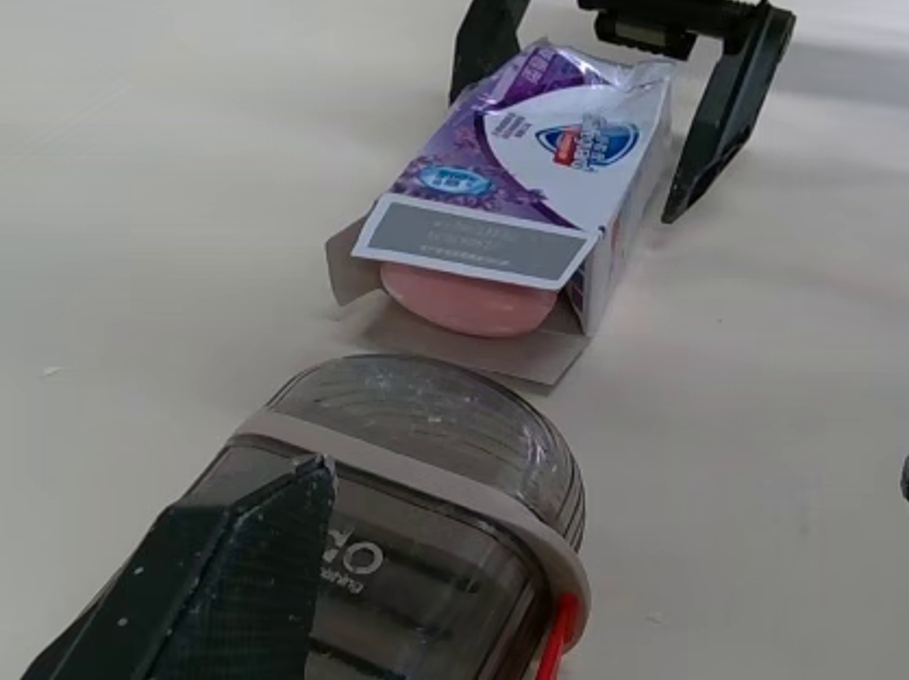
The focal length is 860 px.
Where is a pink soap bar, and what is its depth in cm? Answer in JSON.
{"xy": [472, 298], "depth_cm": 22.7}
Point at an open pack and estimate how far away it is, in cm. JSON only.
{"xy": [549, 144], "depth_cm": 25.5}
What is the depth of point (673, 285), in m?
0.28
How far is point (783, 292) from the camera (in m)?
0.28
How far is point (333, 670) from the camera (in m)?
0.13
